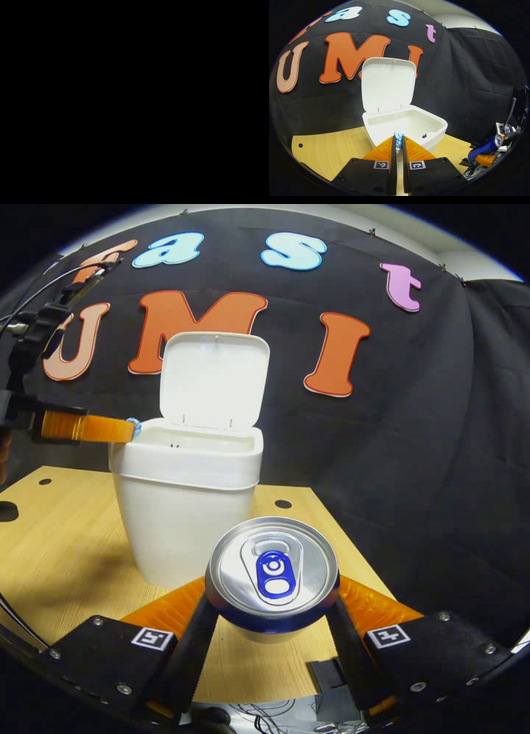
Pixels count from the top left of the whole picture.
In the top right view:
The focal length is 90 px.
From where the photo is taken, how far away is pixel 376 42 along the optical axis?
1.379 feet

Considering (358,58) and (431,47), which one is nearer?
(358,58)

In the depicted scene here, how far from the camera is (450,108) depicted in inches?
26.79

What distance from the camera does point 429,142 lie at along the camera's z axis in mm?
180

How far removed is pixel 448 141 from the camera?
0.44 metres

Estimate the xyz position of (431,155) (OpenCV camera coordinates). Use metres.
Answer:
(0.038, 0.076, 0.076)

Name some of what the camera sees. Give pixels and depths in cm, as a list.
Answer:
- paper (398, 136): 14.3 cm

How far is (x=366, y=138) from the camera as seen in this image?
0.49 metres

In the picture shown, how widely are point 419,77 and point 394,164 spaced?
2.380ft

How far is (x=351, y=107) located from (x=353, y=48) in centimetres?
39.8

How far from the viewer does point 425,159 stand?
6.9 centimetres

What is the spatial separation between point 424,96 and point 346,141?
0.73 meters

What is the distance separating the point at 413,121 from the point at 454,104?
52.5 cm

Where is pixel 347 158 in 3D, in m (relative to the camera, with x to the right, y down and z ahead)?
(-0.270, 0.359, 0.285)

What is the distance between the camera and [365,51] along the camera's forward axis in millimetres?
410

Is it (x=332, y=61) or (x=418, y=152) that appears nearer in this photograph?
(x=418, y=152)

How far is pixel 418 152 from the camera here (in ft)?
0.29
